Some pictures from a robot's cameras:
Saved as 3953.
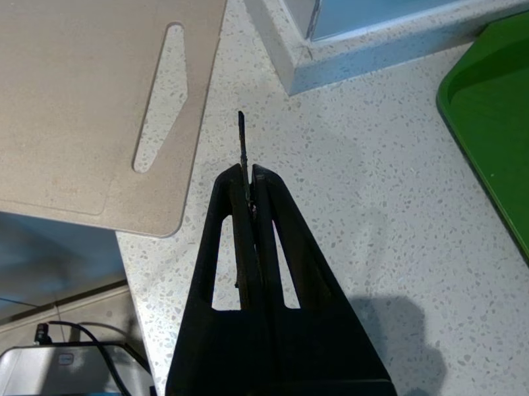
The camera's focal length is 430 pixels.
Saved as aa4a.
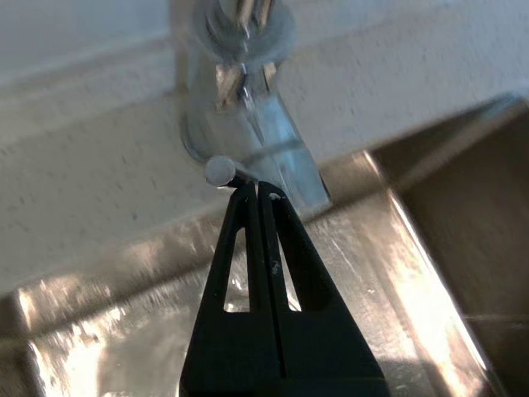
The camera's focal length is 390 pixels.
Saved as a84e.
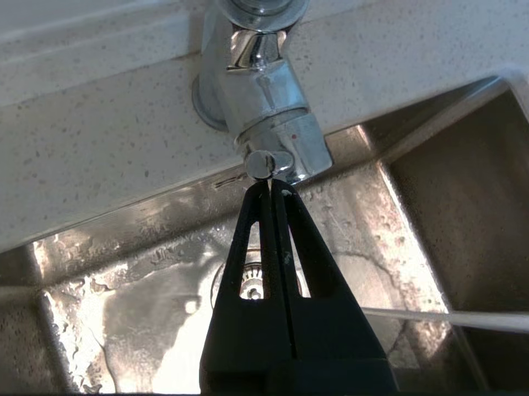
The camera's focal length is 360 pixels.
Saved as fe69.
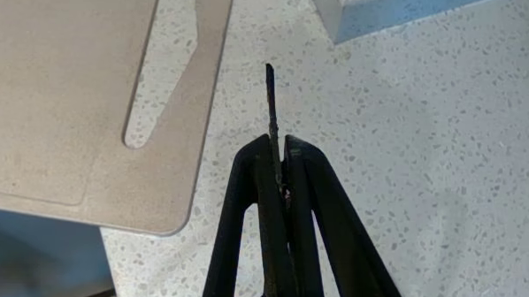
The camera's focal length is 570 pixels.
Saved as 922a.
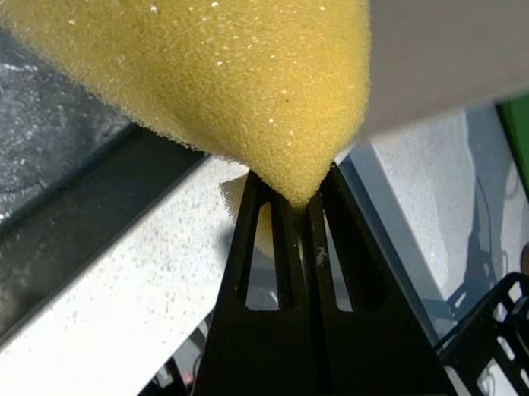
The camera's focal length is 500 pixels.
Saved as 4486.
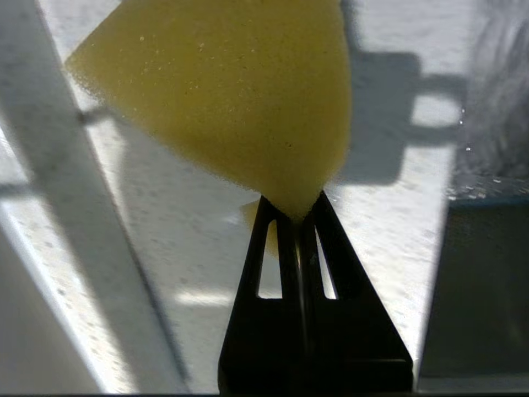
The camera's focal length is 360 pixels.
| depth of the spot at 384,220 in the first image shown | 34 cm |
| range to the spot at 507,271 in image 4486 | 36 cm |
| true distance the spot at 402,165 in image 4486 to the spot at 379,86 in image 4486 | 3 cm |
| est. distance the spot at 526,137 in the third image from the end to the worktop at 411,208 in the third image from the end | 9 cm |
